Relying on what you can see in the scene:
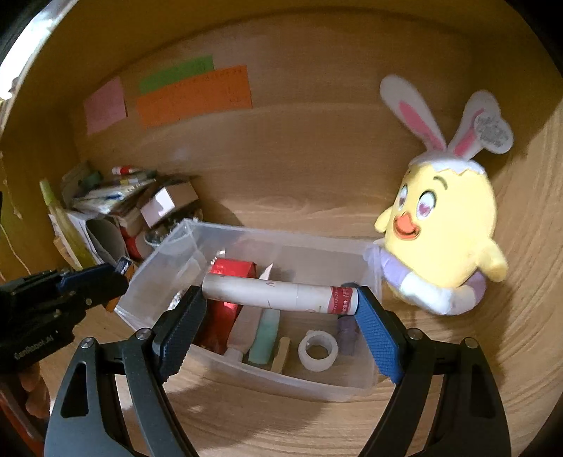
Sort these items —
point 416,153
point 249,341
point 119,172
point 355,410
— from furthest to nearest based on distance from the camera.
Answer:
1. point 119,172
2. point 416,153
3. point 249,341
4. point 355,410

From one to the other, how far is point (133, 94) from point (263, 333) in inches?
16.56

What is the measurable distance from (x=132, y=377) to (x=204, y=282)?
2.65 inches

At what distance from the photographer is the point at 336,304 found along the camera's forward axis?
0.345ft

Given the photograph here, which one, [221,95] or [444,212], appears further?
[221,95]

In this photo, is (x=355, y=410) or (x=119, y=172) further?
(x=119, y=172)

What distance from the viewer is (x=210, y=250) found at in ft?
1.030

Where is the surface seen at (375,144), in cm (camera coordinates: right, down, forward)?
(13.2, -12.0, 25.5)

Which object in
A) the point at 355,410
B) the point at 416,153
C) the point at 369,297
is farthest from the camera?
the point at 416,153

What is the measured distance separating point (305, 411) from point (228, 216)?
0.318 m

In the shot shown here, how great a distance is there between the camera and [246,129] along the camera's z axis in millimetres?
280

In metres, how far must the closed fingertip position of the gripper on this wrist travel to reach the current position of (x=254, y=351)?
0.115

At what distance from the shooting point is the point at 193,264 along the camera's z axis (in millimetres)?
309

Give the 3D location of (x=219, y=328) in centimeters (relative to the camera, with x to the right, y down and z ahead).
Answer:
(-6.7, 10.9, 22.7)

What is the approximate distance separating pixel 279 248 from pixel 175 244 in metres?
0.142

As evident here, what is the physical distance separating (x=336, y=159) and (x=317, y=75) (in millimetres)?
119

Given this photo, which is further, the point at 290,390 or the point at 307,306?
the point at 290,390

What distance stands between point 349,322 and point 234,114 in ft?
0.986

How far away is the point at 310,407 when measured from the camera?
0.518ft

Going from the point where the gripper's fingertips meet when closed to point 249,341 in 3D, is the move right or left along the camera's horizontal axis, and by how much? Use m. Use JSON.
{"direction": "left", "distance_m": 0.031}

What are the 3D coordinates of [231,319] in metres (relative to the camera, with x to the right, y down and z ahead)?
(-0.053, 0.100, 0.234)

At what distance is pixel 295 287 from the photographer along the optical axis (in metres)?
0.110

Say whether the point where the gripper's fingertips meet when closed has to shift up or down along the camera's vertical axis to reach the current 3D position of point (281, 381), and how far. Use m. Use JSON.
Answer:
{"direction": "down", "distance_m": 0.066}

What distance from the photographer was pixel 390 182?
11.11 inches

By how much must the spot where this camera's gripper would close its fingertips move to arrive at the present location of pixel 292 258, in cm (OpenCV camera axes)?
(1.8, -0.5, 14.5)

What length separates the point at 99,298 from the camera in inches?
4.32

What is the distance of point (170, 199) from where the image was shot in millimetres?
289
